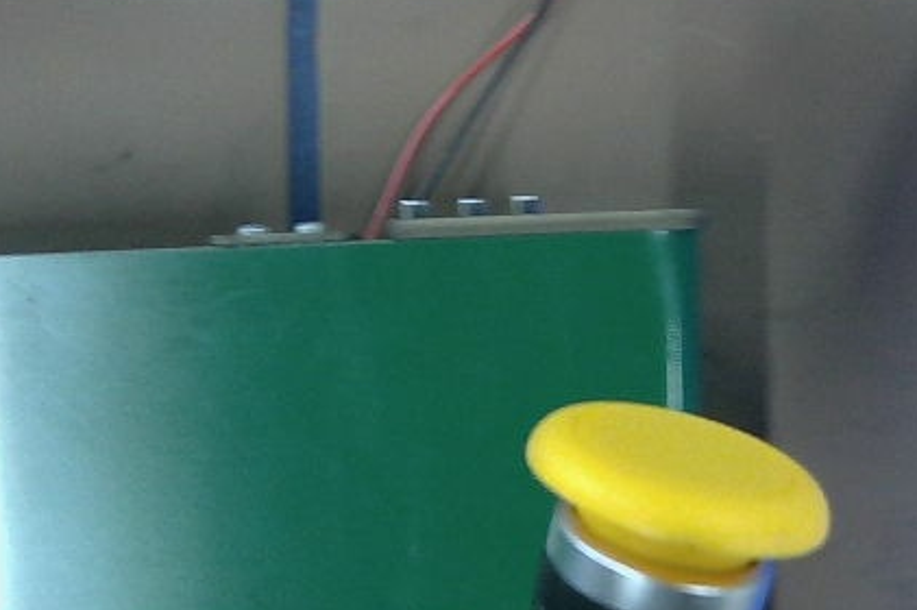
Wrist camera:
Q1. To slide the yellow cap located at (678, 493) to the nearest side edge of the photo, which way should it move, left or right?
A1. right

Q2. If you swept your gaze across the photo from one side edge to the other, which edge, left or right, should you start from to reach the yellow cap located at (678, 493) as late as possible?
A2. left

